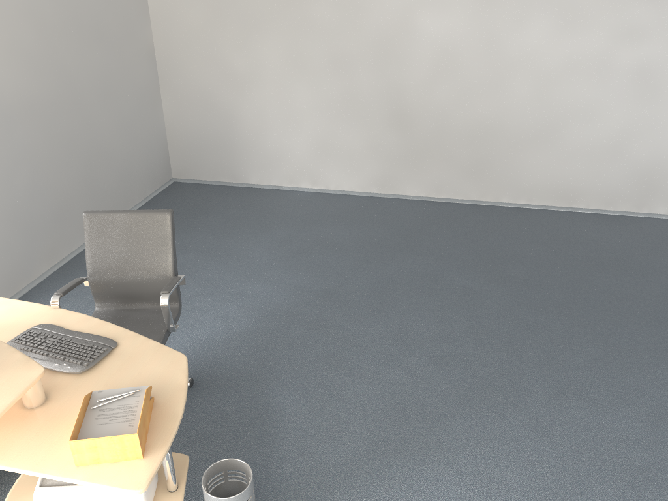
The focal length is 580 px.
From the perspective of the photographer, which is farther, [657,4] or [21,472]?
[657,4]

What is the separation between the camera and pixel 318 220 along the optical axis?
5600 millimetres

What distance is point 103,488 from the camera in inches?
75.4

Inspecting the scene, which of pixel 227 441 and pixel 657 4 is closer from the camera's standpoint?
pixel 227 441

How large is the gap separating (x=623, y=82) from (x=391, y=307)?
10.0ft

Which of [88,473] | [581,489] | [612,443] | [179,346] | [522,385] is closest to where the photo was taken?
[88,473]

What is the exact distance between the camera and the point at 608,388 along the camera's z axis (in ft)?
11.2

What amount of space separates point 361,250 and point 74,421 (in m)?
3.17

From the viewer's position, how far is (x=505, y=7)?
16.8 feet

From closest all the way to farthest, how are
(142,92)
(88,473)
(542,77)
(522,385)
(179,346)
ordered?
(88,473) → (522,385) → (179,346) → (542,77) → (142,92)

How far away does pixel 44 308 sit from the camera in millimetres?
2879

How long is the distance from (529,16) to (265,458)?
4328 millimetres

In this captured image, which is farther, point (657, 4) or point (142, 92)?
point (142, 92)

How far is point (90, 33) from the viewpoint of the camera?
16.2 ft

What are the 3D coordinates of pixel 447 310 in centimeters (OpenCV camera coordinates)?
(82, 43, 418)

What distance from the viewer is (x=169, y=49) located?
595 centimetres

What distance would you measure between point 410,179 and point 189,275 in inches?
101

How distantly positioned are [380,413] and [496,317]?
51.5 inches

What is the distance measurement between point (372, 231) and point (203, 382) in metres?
2.41

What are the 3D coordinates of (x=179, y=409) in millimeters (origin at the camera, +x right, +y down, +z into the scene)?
(-597, 615, 2230)

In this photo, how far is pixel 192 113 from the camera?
244 inches

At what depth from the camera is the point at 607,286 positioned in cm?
447

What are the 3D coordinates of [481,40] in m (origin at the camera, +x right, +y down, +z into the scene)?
(1.34, -1.92, 5.28)
